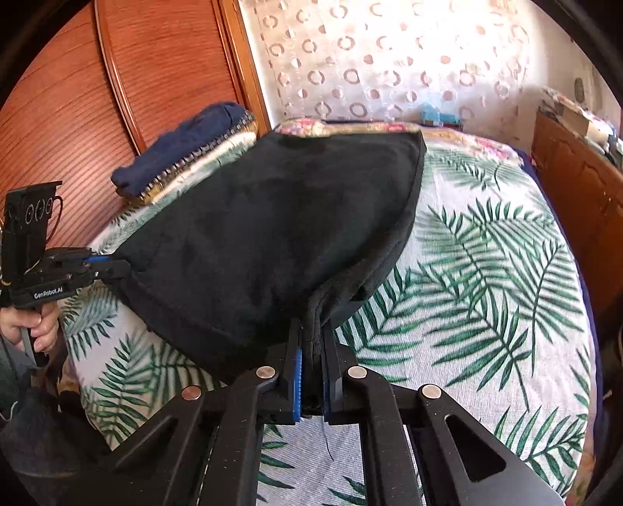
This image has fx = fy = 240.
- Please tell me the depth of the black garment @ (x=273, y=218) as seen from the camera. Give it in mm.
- 207 mm
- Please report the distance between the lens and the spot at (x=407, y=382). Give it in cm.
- 11.8 cm
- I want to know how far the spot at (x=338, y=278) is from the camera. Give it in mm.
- 144 mm
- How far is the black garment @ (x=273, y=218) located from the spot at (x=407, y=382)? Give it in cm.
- 16.3 cm
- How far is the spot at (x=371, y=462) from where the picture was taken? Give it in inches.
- 1.7 in
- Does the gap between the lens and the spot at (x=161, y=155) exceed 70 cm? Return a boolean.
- false
